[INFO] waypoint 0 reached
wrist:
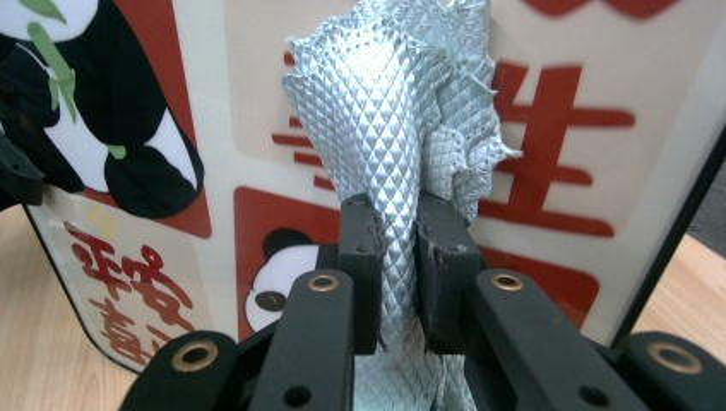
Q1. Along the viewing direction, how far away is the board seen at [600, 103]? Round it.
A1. The depth is 3 inches.

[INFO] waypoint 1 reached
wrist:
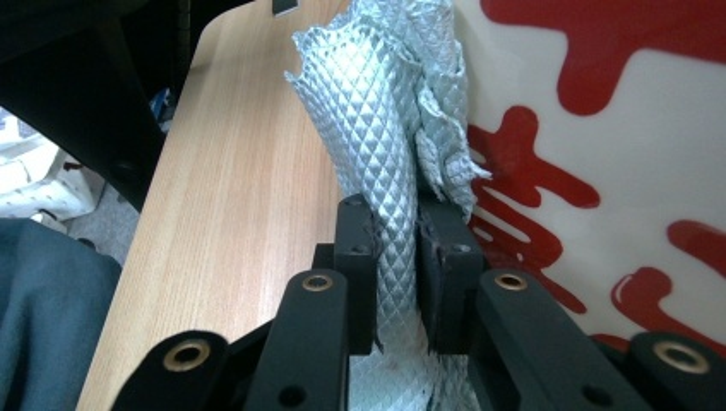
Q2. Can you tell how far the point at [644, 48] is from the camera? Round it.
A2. Roughly 2 inches.

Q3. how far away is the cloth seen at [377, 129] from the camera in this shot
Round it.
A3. The camera is 3 inches from the cloth seen at [377, 129].

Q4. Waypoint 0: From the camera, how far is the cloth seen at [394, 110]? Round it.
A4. It's roughly 3 inches from the lens.

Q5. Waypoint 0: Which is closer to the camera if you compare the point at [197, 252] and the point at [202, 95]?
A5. Should be the point at [202, 95].

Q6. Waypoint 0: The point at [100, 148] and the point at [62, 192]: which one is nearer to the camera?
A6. Pretty sure it's the point at [100, 148].

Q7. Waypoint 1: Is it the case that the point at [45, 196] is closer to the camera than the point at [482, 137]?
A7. no

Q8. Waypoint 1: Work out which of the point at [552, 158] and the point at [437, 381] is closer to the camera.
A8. The point at [552, 158] is closest.

